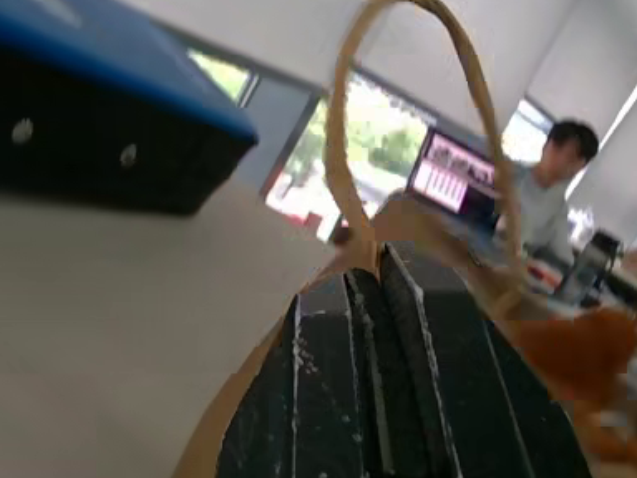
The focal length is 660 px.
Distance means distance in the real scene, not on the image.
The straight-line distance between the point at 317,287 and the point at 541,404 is 0.031 m.
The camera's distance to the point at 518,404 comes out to 0.064 m.
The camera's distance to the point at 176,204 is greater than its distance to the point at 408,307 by 0.472 m.
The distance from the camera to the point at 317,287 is 0.085 m.
